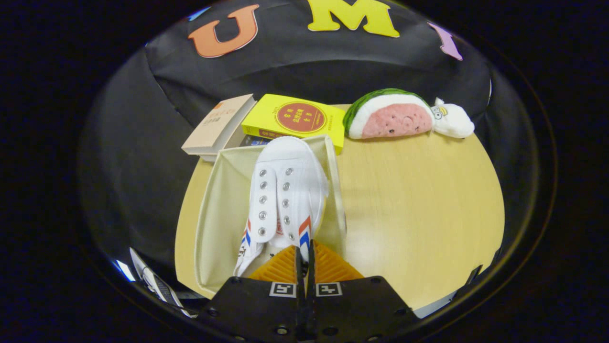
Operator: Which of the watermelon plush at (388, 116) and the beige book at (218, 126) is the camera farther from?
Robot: the beige book
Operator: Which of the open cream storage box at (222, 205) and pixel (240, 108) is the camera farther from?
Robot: pixel (240, 108)
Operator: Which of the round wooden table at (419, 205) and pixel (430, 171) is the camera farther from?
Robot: pixel (430, 171)
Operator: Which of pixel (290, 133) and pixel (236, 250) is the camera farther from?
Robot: pixel (290, 133)
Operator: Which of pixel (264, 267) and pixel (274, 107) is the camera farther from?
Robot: pixel (274, 107)
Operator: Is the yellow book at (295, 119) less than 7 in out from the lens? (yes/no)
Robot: no
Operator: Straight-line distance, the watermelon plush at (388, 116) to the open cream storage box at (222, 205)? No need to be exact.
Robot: about 16 in
